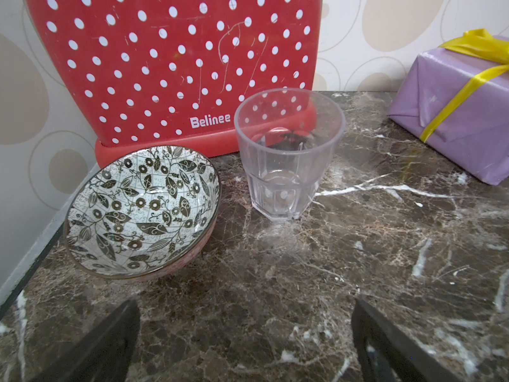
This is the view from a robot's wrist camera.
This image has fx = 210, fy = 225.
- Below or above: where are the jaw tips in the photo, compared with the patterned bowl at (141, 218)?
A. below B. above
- A
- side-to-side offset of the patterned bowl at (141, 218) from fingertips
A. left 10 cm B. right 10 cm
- A
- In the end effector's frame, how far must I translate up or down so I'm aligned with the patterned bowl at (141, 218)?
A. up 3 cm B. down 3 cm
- B
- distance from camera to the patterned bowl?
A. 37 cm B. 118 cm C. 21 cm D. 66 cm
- C
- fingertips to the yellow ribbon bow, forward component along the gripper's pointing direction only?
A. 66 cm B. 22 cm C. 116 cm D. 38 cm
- B
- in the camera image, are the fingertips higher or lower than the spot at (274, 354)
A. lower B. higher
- B
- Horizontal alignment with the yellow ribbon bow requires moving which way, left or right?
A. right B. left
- A
